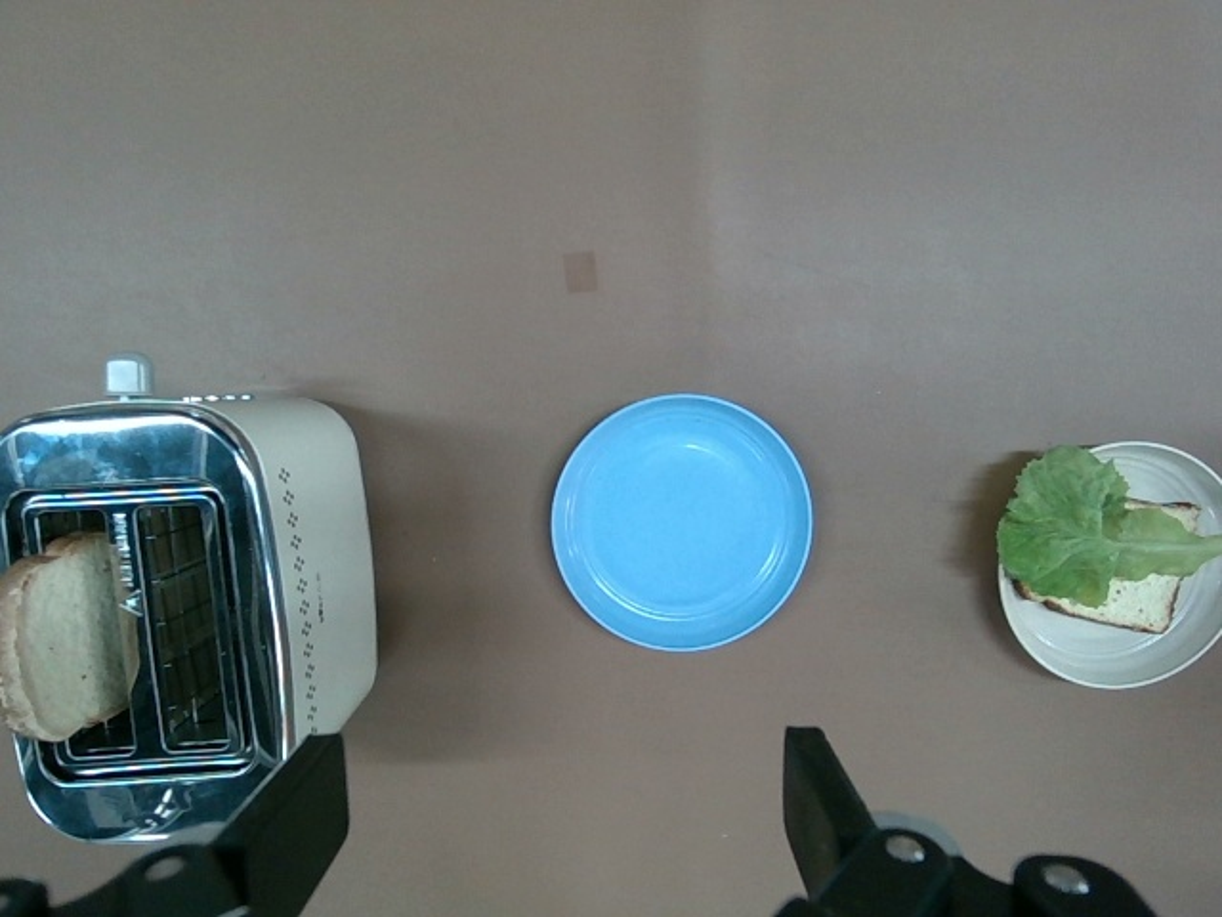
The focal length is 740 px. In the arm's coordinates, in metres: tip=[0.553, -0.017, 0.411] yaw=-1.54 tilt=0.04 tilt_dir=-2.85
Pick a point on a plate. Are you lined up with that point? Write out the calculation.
Plate: pixel (680, 507)
Spot straight below the gripper: (599, 481)
Error right in the picture ≈ 0.062 m
Error up in the picture ≈ -0.022 m
Picture right, in the arm's axes = (cos(yaw), sin(yaw)) = (cos(-1.54), sin(-1.54)) = (0.031, -1.000)
Picture up, in the arm's axes = (-sin(yaw), cos(yaw)) = (1.000, 0.031)
Move = error right * picture right + error up * picture up = 0.062 * (0.031, -1.000) + (-0.022) * (1.000, 0.031) = (-0.020, -0.063) m
New position = tip + move = (0.553, -0.017) + (-0.020, -0.063) = (0.533, -0.080) m
Length of the move = sqrt((-0.020)^2 + (-0.063)^2) = 0.066 m
Lined up (within 0.02 m)? 0.066 >= 0.02, so no
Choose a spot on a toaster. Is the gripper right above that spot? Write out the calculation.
Toaster: pixel (226, 497)
Spot straight below the gripper: (599, 481)
Error right in the picture ≈ -0.197 m
Error up in the picture ≈ 0.022 m (measured in the arm's xy plane; from this camera angle, the point appears below the landing spot)
Picture right, in the arm's axes = (cos(yaw), sin(yaw)) = (cos(-1.54), sin(-1.54)) = (0.031, -1.000)
Picture up, in the arm's axes = (-sin(yaw), cos(yaw)) = (1.000, 0.031)
Move = error right * picture right + error up * picture up = -0.197 * (0.031, -1.000) + 0.022 * (1.000, 0.031) = (0.016, 0.198) m
New position = tip + move = (0.553, -0.017) + (0.016, 0.198) = (0.569, 0.181) m
Length of the move = sqrt(0.016^2 + 0.198^2) = 0.199 m
Lined up (within 0.02 m)? 0.199 >= 0.02, so no
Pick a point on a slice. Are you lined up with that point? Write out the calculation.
Slice: pixel (69, 654)
Spot straight below the gripper: (599, 481)
Error right in the picture ≈ -0.277 m
Error up in the picture ≈ -0.057 m
Picture right, in the arm's axes = (cos(yaw), sin(yaw)) = (cos(-1.54), sin(-1.54)) = (0.031, -1.000)
Picture up, in the arm's axes = (-sin(yaw), cos(yaw)) = (1.000, 0.031)
Move = error right * picture right + error up * picture up = -0.277 * (0.031, -1.000) + (-0.057) * (1.000, 0.031) = (-0.066, 0.275) m
New position = tip + move = (0.553, -0.017) + (-0.066, 0.275) = (0.487, 0.258) m
Length of the move = sqrt((-0.066)^2 + 0.275^2) = 0.283 m
Lined up (within 0.02 m)? 0.283 >= 0.02, so no
